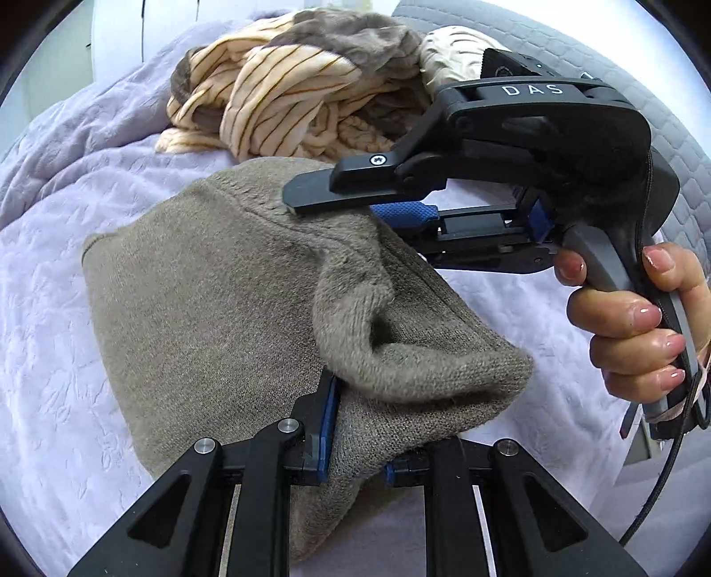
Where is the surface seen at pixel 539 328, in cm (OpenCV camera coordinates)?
(20.6, 3.0, 26.1)

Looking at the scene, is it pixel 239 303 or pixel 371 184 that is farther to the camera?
pixel 239 303

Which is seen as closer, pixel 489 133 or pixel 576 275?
pixel 489 133

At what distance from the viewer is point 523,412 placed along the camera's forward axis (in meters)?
0.199

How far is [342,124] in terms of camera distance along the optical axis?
355 mm

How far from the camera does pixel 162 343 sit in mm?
123

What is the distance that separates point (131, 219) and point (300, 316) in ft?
0.864

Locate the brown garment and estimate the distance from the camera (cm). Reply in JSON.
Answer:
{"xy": [213, 302], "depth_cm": 12.8}

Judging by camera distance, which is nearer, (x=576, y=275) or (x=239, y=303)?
(x=576, y=275)

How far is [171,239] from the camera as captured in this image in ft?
0.449

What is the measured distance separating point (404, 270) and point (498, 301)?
0.213m

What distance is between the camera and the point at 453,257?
14.0 centimetres

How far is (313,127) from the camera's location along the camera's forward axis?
278mm

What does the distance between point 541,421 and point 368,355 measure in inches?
8.75

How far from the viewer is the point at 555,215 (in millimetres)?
91

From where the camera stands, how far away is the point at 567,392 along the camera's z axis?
0.213 metres

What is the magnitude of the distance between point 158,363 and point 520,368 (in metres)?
0.166

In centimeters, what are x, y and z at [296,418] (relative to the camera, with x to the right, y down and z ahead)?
(-2.0, 3.9, 8.3)
